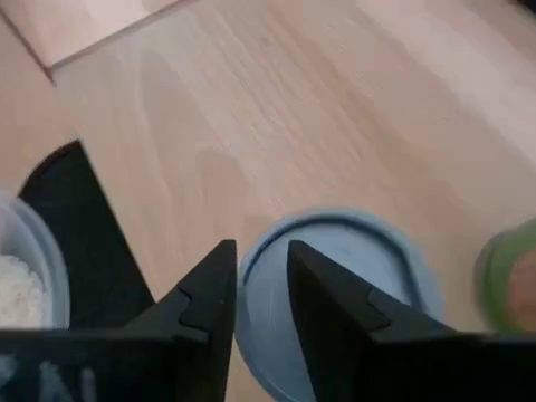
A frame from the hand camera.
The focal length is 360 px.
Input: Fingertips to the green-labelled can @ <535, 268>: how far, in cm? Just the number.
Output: 10
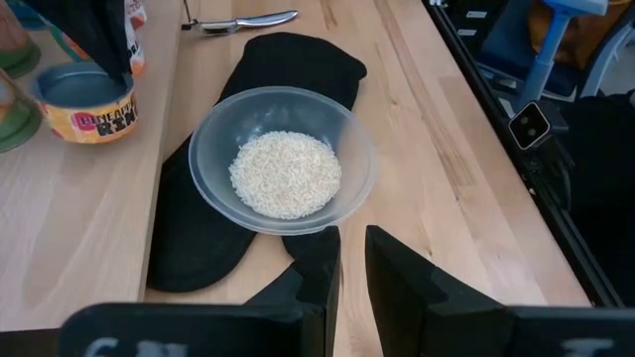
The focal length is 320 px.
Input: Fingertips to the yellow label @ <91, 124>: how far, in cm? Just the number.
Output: 22
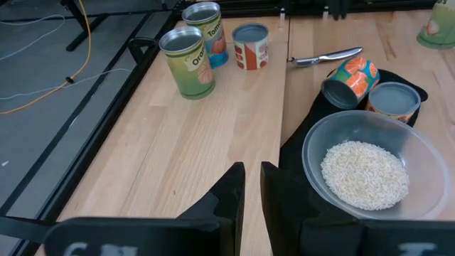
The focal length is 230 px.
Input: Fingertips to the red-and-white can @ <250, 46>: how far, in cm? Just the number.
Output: 32
